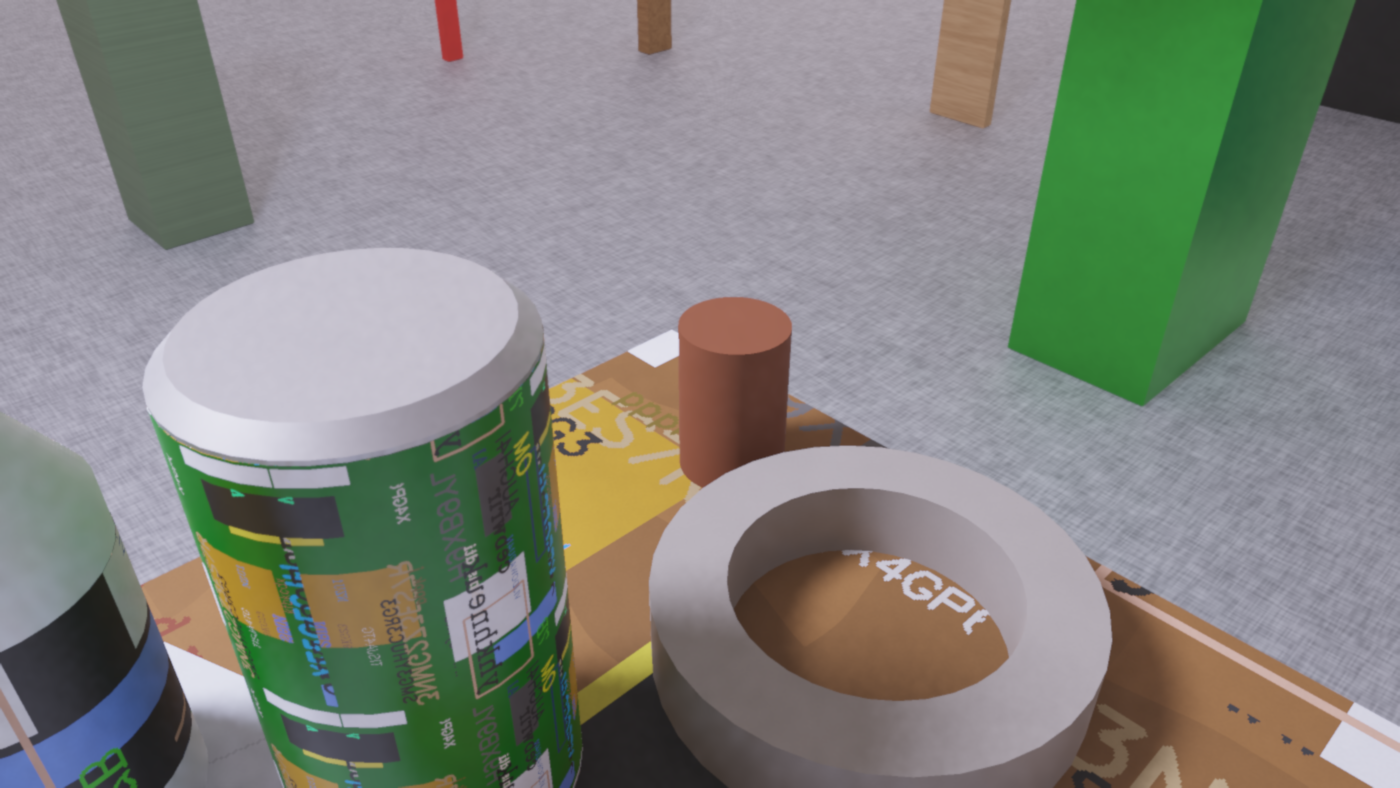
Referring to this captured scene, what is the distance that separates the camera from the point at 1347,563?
53.68 inches

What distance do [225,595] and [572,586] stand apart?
0.130 metres

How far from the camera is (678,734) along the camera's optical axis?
25.7 cm

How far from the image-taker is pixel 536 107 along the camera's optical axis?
2817mm

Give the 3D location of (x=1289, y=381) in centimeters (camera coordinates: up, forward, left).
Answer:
(2.1, 172.0, -97.0)

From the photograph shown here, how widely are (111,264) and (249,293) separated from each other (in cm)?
216.4

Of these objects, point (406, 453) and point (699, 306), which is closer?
point (406, 453)

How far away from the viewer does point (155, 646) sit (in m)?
0.222

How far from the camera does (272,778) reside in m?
0.245

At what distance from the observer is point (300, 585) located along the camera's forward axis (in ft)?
0.551

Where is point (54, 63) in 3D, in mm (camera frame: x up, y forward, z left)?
(989, 3128, 1931)

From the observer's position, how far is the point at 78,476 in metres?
0.200

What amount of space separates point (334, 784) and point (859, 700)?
11.2 centimetres

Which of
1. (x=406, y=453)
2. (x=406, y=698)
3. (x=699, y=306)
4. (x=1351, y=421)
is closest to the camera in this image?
(x=406, y=453)

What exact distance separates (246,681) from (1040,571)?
0.622 feet

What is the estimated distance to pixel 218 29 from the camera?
3.439 meters

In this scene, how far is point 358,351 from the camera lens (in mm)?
171

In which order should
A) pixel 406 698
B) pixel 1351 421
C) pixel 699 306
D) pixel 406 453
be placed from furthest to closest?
pixel 1351 421 > pixel 699 306 > pixel 406 698 > pixel 406 453

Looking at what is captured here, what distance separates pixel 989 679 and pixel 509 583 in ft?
0.394

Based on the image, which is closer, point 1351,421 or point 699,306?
point 699,306

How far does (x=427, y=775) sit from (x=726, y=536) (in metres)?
0.109

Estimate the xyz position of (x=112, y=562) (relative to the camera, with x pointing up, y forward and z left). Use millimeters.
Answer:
(-33, 204, 115)
